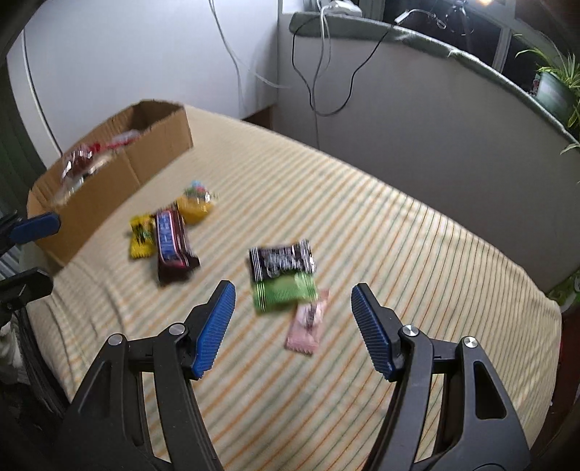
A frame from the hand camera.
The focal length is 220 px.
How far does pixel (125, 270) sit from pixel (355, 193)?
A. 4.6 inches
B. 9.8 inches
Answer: B
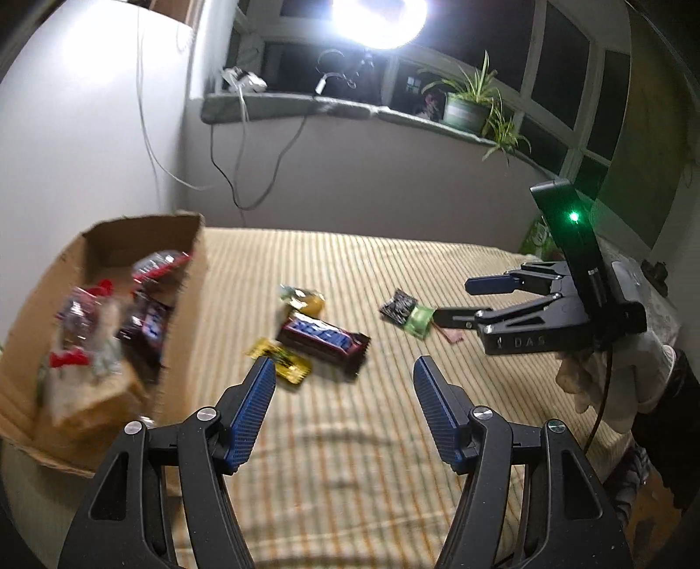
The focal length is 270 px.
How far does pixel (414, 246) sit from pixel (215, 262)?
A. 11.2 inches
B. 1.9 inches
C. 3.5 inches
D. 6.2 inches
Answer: A
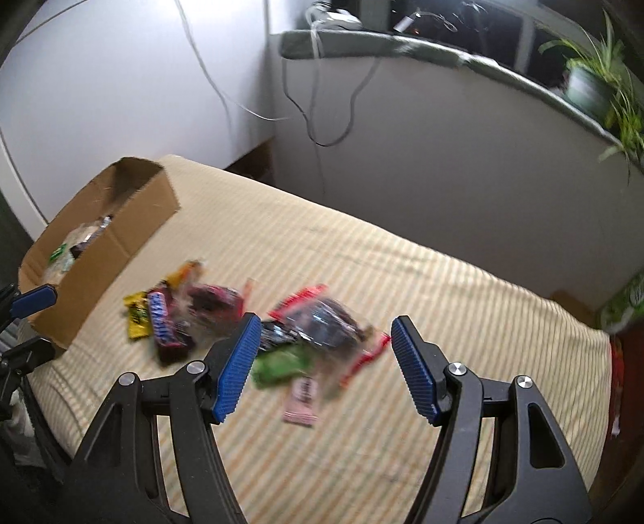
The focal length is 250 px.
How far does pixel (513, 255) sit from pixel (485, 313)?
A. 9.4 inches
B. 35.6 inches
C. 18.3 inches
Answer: C
